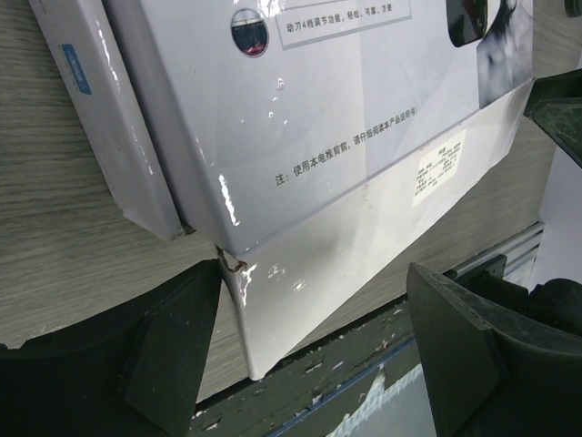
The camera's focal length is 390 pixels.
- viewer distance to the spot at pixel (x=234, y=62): 11 centimetres.
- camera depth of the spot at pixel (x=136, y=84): 11 centimetres.
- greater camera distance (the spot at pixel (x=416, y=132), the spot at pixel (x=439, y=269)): The spot at pixel (x=439, y=269).
